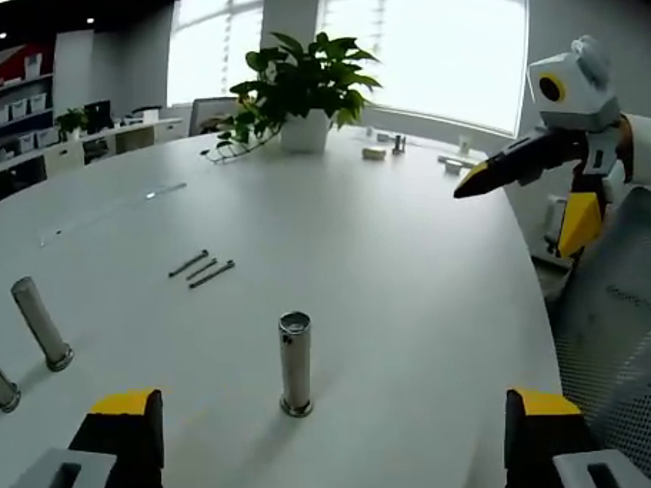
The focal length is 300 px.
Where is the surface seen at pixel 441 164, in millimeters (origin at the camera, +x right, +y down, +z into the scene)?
(376, -262, 911)

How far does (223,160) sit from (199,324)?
23.35 inches

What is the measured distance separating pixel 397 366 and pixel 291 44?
83.9 cm

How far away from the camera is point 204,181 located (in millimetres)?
527

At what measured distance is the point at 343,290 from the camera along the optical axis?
0.253m

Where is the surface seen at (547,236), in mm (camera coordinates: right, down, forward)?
(1203, -63, 1324)

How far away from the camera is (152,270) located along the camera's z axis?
0.833 ft

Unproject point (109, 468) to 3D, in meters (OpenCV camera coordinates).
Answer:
(-0.111, 0.110, 0.090)

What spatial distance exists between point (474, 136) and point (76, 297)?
8.113 ft

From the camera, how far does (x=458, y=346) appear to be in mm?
197

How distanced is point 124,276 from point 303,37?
2.889m

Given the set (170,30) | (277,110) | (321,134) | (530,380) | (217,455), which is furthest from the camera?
(170,30)

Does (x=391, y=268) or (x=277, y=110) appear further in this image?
(x=277, y=110)

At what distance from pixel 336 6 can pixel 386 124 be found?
4.099 feet

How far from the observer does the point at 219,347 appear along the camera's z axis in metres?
0.182

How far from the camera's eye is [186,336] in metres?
0.187

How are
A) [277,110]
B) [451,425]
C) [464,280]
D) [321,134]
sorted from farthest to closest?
[321,134]
[277,110]
[464,280]
[451,425]

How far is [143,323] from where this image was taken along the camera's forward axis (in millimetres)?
191

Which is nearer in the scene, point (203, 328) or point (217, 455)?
point (217, 455)

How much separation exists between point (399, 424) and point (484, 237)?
0.329 meters

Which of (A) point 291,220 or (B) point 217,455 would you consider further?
(A) point 291,220

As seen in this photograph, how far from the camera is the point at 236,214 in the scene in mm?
387

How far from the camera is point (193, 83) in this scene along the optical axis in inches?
129.85
